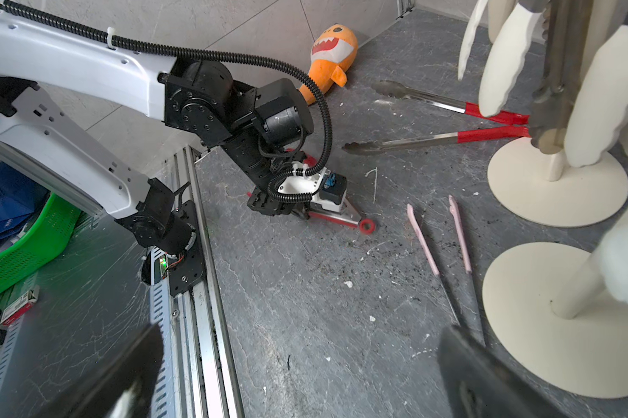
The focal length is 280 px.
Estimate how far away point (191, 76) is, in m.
0.300
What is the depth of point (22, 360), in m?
0.559
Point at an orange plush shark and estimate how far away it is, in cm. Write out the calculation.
Position in the image: (334, 51)
Edge pixels: (311, 51), (349, 65)
Span in pixels = √((349 - 311)² + (65 - 51)²) = 40 px
Physical span ≈ 9.6 cm
Distance = focal length × physical span / span in pixels = 280 × 9.6 / 40 = 67.2 cm
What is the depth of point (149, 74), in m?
0.287
